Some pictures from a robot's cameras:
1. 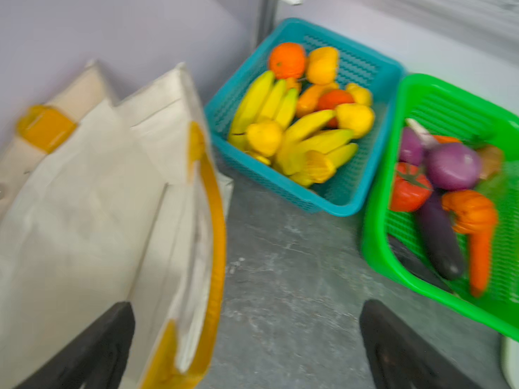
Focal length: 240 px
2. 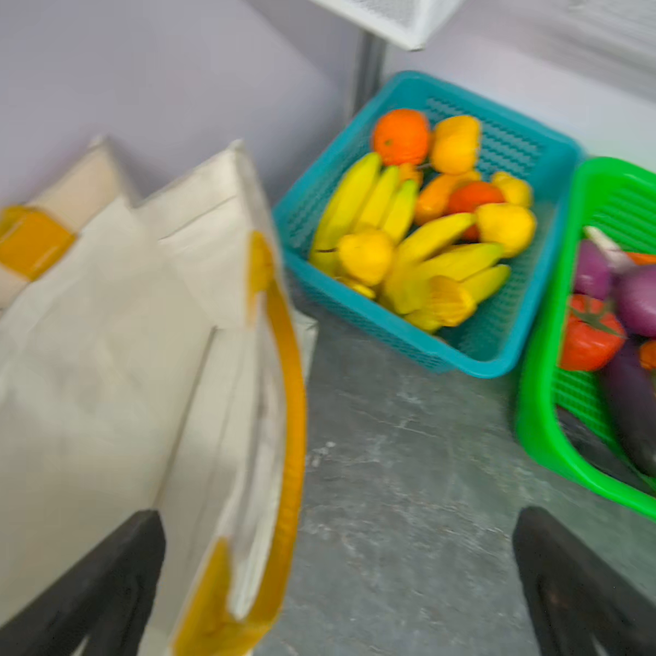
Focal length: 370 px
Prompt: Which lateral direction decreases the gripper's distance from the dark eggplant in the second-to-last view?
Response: Right.

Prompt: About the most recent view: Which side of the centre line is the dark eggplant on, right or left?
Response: Right.

